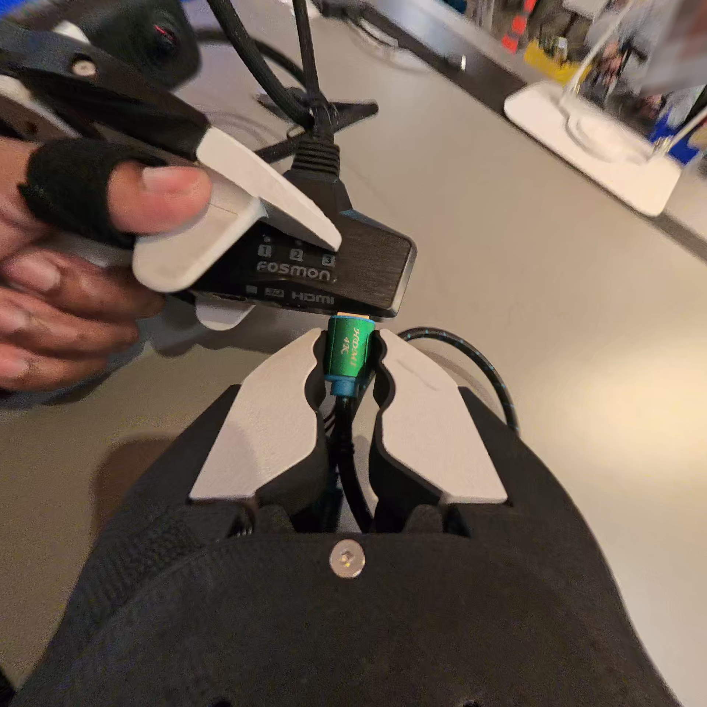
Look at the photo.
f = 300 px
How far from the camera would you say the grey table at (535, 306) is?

24 centimetres.

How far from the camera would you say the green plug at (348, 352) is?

12 centimetres.

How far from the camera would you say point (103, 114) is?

10 centimetres.

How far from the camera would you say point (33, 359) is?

11 centimetres.

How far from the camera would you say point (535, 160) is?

33 centimetres.

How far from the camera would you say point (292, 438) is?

8 centimetres.

